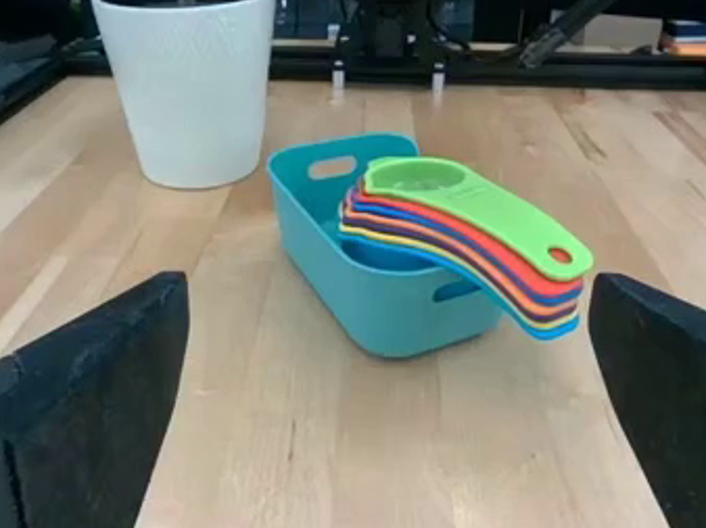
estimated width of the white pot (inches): 4.2
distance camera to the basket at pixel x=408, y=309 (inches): 12.7
